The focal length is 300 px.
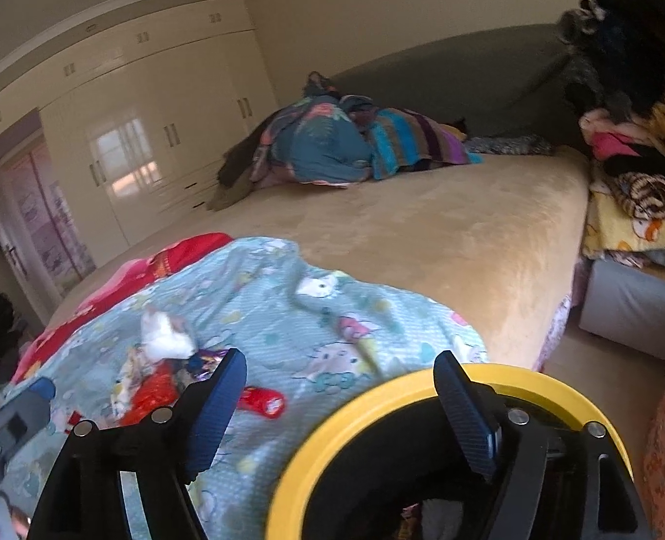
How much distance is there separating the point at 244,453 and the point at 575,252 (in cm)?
81.8

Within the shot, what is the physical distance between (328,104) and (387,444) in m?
1.195

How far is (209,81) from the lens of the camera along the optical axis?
7.958 feet

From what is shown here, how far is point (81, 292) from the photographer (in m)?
1.101

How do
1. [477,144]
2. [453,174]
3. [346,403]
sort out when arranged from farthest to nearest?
[477,144]
[453,174]
[346,403]

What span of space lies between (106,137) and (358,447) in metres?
3.077

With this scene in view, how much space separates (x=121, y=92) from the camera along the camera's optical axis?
192.7 cm

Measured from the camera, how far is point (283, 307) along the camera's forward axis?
0.441 meters

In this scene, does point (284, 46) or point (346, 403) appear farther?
point (284, 46)

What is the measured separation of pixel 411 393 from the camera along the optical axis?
0.242 meters

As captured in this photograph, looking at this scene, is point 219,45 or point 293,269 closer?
point 293,269

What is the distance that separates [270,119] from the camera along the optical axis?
1478 millimetres

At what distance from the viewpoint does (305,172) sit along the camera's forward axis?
1.037 meters

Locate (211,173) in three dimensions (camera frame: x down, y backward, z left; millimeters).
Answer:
(-965, -2732, 1211)

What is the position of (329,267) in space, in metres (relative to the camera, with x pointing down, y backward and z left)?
(-0.004, -0.575, 0.007)

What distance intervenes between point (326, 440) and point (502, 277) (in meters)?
0.355

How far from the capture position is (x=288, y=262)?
0.563 m

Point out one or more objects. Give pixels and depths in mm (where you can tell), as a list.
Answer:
- bar packet [264, 400]: 278 mm
- grey box [631, 304]
- yellow-rimmed black bin [294, 471]: 197 mm
- tissue [164, 334]: 300 mm
